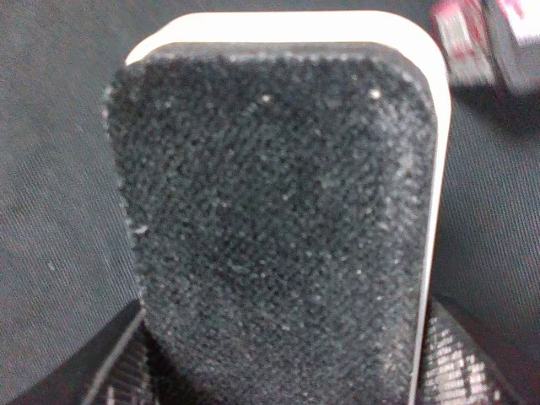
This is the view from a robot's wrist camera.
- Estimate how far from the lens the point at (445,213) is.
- Around 291 millimeters.
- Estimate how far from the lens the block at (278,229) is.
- Around 84 millimeters.
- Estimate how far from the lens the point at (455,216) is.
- Around 291 millimeters.
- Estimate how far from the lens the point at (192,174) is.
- Around 82 millimeters.
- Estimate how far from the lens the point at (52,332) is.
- Around 302 millimeters.
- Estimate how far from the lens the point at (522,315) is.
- Around 303 millimeters.
